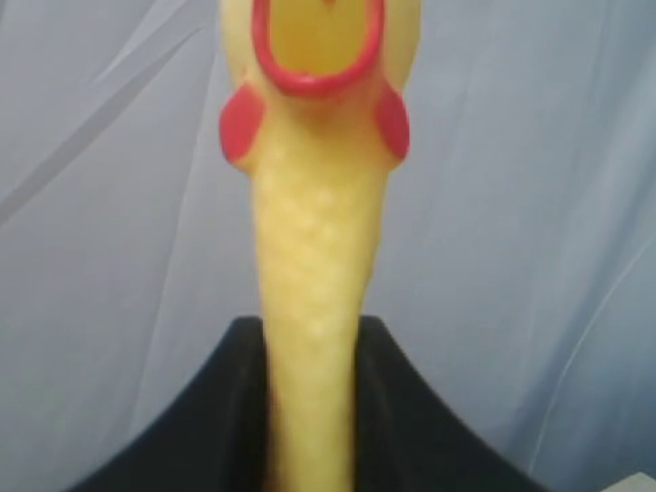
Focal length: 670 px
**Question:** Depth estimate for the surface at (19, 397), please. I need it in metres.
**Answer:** 0.407 metres

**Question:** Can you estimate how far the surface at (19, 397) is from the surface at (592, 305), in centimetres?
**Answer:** 67.8 centimetres

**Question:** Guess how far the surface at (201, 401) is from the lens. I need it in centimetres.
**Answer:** 8.7 centimetres

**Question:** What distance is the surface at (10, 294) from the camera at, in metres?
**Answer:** 0.380 metres

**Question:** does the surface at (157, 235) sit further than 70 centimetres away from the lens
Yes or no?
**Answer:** no

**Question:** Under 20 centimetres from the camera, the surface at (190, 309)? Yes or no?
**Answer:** no

